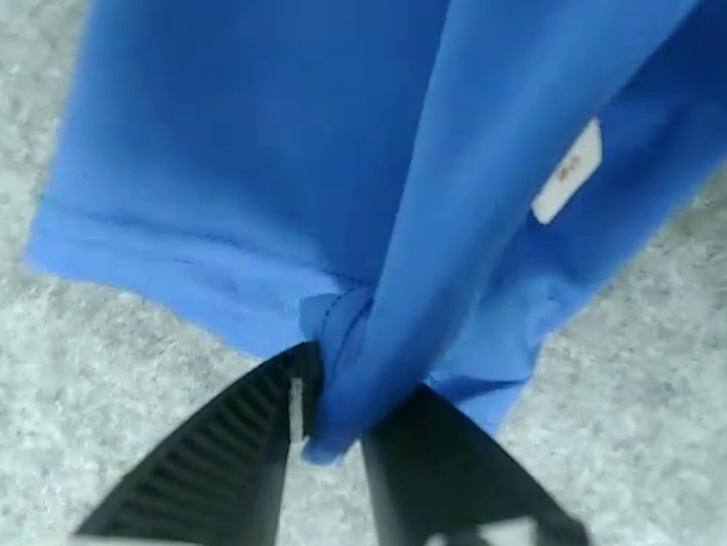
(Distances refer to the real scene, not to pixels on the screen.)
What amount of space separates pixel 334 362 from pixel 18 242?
0.10 m

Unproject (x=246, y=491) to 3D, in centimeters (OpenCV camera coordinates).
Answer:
(-1.7, 3.2, 9.0)

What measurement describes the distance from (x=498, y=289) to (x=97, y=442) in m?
0.13

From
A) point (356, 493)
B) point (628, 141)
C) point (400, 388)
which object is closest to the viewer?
point (400, 388)

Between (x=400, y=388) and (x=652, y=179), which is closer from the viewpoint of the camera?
(x=400, y=388)

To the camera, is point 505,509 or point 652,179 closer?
point 505,509

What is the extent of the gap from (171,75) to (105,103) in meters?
0.02

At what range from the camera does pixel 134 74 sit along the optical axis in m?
0.14

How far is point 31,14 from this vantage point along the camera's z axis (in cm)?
14.1

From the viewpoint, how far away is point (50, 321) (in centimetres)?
17.2

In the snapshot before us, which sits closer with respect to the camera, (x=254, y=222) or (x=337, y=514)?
(x=254, y=222)

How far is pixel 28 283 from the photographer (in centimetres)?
16.8

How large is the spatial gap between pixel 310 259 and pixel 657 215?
86 millimetres

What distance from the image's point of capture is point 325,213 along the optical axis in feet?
0.50

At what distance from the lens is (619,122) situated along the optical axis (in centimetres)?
13.9

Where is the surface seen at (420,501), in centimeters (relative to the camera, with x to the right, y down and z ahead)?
(0.8, 3.4, 9.1)

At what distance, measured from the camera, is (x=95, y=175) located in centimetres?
15.3

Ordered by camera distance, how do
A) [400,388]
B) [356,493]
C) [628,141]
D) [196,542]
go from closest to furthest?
[196,542], [400,388], [628,141], [356,493]

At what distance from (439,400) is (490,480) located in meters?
0.02

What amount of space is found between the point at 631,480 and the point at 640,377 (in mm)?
34

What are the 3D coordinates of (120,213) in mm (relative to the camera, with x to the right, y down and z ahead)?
(-63, -15, 156)

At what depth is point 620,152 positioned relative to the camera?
14.1cm

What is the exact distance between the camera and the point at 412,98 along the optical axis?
0.461 ft
